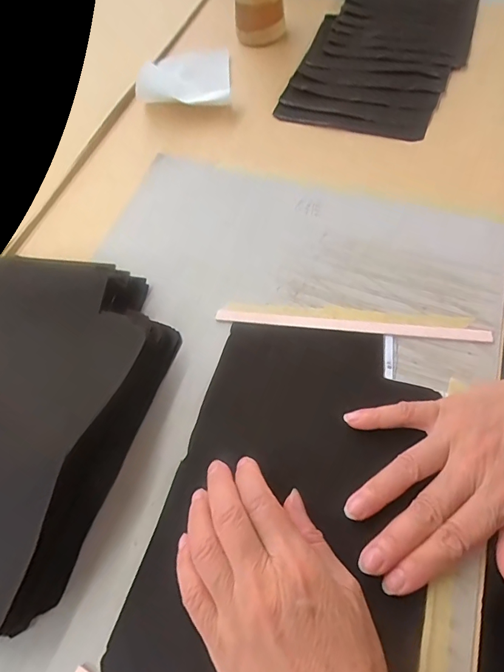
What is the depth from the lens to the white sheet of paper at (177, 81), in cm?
52.2
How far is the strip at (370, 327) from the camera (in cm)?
35.1
